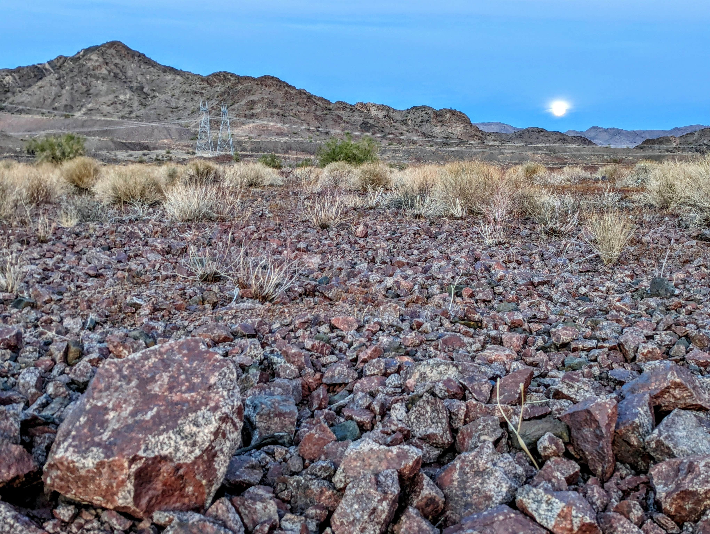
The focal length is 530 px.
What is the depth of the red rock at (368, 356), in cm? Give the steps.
Edges: (356, 365), (383, 350)
Actual span ≈ 18.7 cm
Span in the image = √((383 − 356)² + (365 − 350)²) = 31 px
Distance from the camera = focal length × actual span / span in the image = 530 × 18.7 / 31 = 319.7 cm
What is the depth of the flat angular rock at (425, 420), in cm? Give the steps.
Edges: (405, 416), (453, 439)
Actual span ≈ 24.0 cm
Span in the image = √((453 − 405)² + (439 − 416)²) = 53 px
Distance from the camera = focal length × actual span / span in the image = 530 × 24.0 / 53 = 240.0 cm
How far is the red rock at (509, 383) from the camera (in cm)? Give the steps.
Edges: (527, 366), (507, 404)
Actual span ≈ 21.4 cm
Span in the image = √((527 − 507)² + (404 − 366)²) = 43 px
Distance from the camera = focal length × actual span / span in the image = 530 × 21.4 / 43 = 263.8 cm
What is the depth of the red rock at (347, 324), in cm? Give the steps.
Edges: (330, 323), (360, 323)
Actual span ≈ 20.3 cm
Span in the image = 360 − 330 = 30 px
Distance from the camera = focal length × actual span / span in the image = 530 × 20.3 / 30 = 358.6 cm
